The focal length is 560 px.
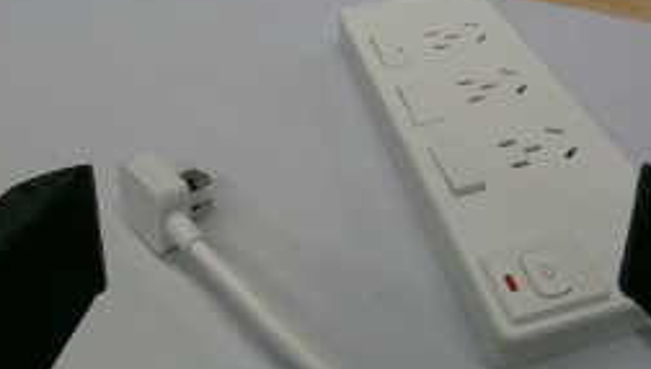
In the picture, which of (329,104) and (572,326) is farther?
(329,104)

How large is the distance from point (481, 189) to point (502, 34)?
0.109 m

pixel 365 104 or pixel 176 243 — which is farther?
pixel 365 104

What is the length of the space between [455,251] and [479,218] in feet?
0.056

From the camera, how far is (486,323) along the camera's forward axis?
0.206 meters

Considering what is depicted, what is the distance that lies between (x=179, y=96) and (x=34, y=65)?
11.2cm

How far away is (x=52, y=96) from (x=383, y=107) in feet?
0.669

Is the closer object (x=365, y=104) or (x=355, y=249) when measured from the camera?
(x=355, y=249)

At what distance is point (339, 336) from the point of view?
224mm

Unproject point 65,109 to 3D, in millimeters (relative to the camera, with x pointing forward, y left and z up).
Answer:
(325, 154, 44)

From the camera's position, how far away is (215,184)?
28.0 centimetres

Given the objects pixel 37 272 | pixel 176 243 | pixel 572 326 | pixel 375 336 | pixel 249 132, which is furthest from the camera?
pixel 249 132

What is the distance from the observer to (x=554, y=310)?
7.81 inches

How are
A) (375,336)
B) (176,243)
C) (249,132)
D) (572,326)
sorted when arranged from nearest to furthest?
(572,326) < (375,336) < (176,243) < (249,132)

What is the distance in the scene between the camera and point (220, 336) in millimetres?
228

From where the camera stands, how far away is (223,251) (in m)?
0.254

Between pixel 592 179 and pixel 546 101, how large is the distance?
48 mm

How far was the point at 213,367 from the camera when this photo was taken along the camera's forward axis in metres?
0.220

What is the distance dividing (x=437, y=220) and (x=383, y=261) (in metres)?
0.030

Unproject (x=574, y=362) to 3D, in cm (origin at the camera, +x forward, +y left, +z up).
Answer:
(21.2, -9.1, -6.5)

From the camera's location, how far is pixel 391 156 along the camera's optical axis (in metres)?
0.282

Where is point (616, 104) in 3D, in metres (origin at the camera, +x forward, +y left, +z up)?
(0.294, -0.151, 0.042)

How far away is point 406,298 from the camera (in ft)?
0.766
